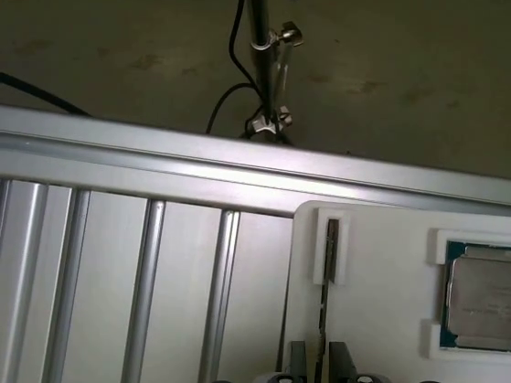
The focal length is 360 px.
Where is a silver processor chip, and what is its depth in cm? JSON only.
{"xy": [490, 287], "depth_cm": 17.6}
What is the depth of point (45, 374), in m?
0.183
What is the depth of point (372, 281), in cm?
18.6
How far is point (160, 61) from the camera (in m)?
1.057
